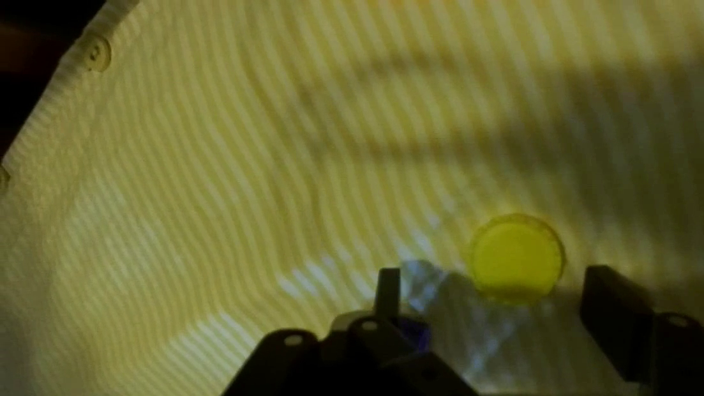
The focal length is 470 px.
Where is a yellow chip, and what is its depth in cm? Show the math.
Location: (514, 257)
Opposite edges: (470, 250), (562, 266)
Size in the image = √((562 - 470)² + (266 - 250)²) = 93 px
Real size ≈ 3.1 cm
Depth = focal length · real size / size in the image = 470 · 3.1 / 93 = 15.7 cm
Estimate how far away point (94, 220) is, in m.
0.252
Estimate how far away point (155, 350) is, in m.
0.246
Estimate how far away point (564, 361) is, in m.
0.158
